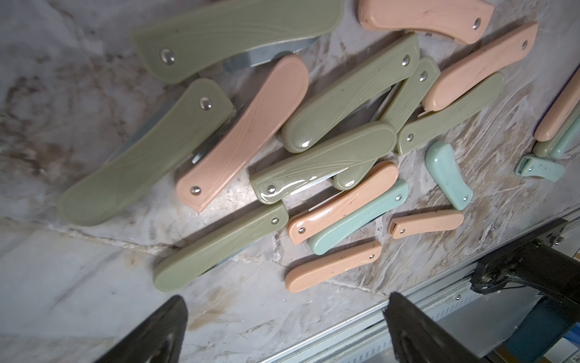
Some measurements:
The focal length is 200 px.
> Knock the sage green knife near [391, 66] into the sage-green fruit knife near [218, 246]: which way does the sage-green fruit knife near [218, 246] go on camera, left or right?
Left.
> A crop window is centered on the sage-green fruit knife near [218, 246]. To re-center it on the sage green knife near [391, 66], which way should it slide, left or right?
Right.
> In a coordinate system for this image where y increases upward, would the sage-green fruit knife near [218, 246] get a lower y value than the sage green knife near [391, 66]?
Yes.
